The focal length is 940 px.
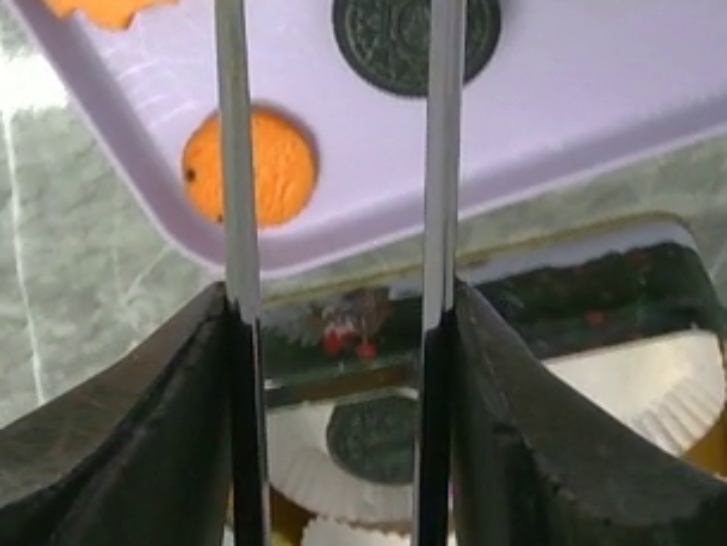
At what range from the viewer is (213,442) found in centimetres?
12.2

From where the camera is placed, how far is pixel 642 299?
26.9cm

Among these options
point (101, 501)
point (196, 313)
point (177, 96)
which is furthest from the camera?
point (177, 96)

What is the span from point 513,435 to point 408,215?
8.23 inches

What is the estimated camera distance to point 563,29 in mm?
258

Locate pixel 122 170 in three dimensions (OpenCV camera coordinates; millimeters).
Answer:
(-73, -31, 282)

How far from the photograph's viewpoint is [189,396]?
0.106 meters

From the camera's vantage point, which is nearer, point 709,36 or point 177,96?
point 709,36

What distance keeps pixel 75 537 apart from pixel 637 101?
0.772 ft

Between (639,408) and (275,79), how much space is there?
176mm

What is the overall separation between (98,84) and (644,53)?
15.9 cm

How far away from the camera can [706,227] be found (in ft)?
0.986

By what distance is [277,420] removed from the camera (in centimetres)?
33.5

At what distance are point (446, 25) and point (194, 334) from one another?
0.057m

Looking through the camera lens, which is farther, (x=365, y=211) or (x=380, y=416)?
(x=380, y=416)

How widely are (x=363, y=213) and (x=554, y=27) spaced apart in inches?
3.31

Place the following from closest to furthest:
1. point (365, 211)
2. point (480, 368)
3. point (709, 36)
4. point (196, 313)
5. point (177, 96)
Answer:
point (480, 368) → point (196, 313) → point (709, 36) → point (177, 96) → point (365, 211)

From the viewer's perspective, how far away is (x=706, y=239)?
0.303 meters

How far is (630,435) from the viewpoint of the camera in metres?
0.089

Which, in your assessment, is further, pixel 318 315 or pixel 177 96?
pixel 318 315

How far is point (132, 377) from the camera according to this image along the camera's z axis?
0.342 ft

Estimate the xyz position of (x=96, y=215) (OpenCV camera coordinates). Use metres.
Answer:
(-0.089, -0.019, 0.312)

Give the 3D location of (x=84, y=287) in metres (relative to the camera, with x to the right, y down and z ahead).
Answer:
(-0.098, 0.005, 0.332)
